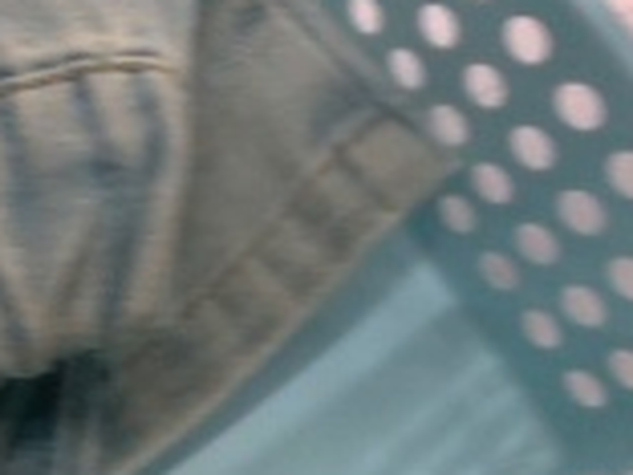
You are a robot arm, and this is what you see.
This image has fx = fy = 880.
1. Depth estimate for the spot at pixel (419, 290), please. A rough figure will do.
about 20 cm
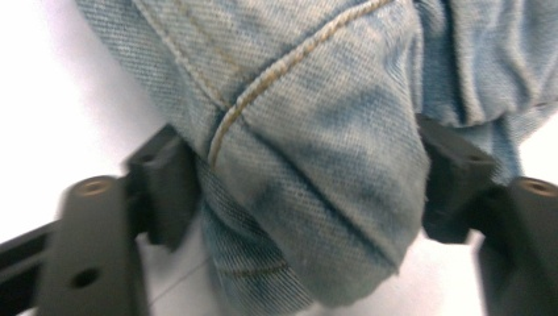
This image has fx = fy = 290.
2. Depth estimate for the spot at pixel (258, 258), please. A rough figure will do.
about 8 cm
